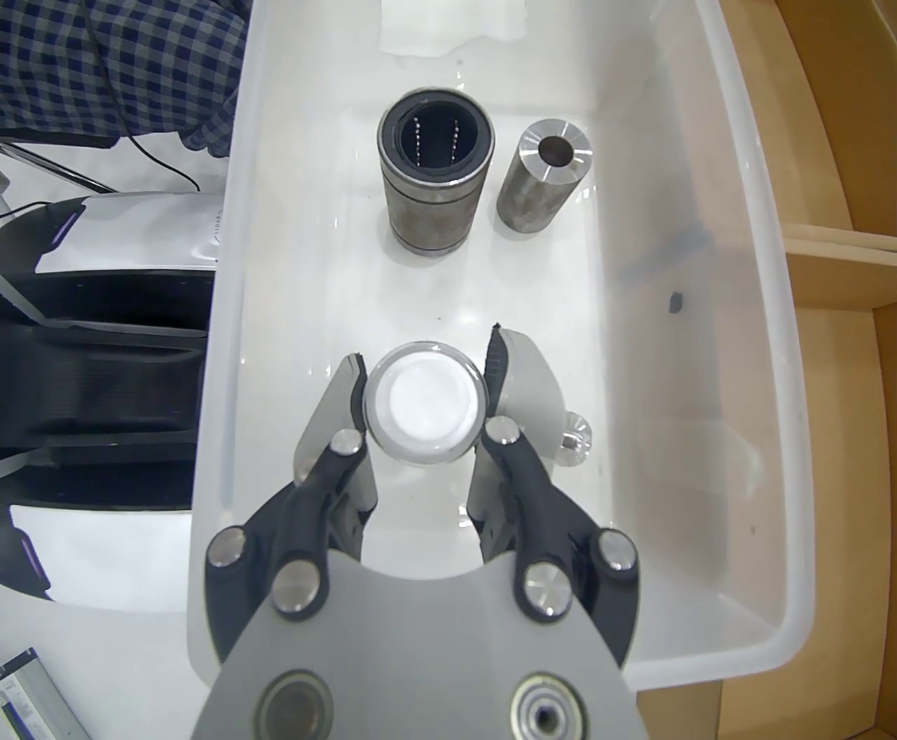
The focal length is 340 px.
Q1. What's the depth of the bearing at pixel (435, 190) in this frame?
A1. Around 14.3 cm.

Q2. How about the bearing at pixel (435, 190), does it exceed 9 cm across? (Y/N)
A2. N.

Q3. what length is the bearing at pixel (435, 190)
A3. Around 8.0 cm.

